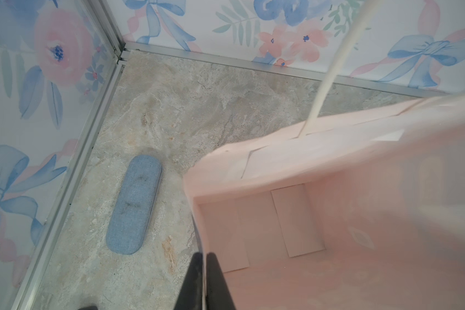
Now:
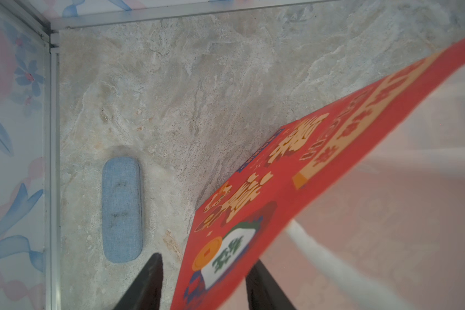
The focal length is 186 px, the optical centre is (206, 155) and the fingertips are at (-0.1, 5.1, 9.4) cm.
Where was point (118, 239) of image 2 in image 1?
[123, 228]
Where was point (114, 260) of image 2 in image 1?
[112, 248]
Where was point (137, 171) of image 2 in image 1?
[159, 172]
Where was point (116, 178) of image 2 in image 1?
[140, 171]
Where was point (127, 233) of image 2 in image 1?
[133, 225]
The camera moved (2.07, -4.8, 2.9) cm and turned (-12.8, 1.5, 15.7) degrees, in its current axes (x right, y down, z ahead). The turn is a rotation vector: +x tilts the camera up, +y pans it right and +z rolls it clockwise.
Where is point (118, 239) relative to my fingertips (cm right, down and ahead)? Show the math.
Match in image 1: (123, 228)
Lens distortion: small
With the camera's turn undone = (123, 228) rotated by (12.8, -1.5, -15.7) degrees = (139, 203)
Shift in y = 203 - 239 = -36 px
Pixels from centre = 203 - 155 = 48 px
Depth = (focal length * move down - pixels from centre * move ahead) / shift = (186 * (-4.8) - 48 * 2.9) / (-36) = (-892.8 - 139.2) / (-36) = -1032 / (-36) = 28.7 cm
Right of the camera: about -13.6 cm
Down from the camera: about 12.0 cm
From the fingertips = (right, down, depth) - fingertips = (-13.6, 12.0, 28.7) - (-0.1, 5.1, 9.4) = (-13.5, 6.9, 19.3) cm
Between the fingers? no
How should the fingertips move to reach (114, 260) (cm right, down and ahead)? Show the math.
Match in image 1: (112, 248)
Lens distortion: small
With the camera's turn undone = (112, 248) rotated by (12.8, -1.5, -15.7) degrees = (136, 222)
Shift in y = 222 - 260 = -38 px
Pixels from centre = 222 - 155 = 67 px
Depth = (focal length * move down - pixels from centre * move ahead) / shift = (186 * (-4.8) - 67 * 2.9) / (-38) = (-892.8 - 194.3) / (-38) = -1087.1 / (-38) = 28.6 cm
Right of the camera: about -14.2 cm
Down from the camera: about 15.0 cm
From the fingertips = (right, down, depth) - fingertips = (-14.2, 15.0, 28.6) - (-0.1, 5.1, 9.4) = (-14.1, 9.9, 19.2) cm
Between the fingers? no
